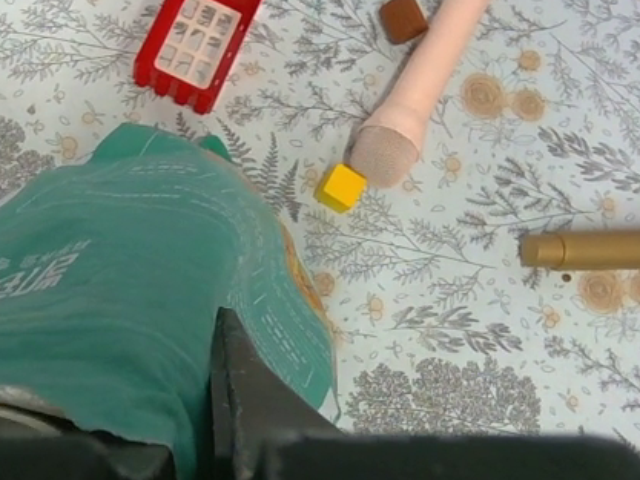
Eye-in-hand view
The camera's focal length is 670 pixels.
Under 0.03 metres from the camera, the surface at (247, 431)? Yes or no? no
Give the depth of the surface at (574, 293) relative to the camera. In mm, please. ~565 millimetres
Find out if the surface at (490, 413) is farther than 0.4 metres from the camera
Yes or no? yes
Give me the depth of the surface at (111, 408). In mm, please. ~86 millimetres
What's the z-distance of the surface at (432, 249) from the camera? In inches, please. ~21.0 inches
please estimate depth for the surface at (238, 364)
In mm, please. ~107 millimetres
